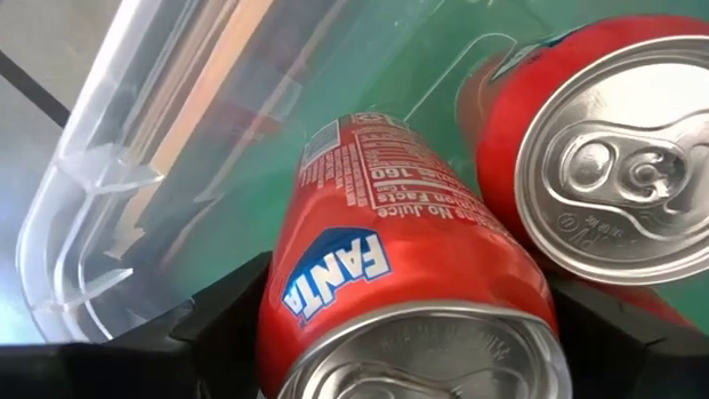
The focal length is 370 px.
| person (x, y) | Person not visible |
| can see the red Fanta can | Yes |
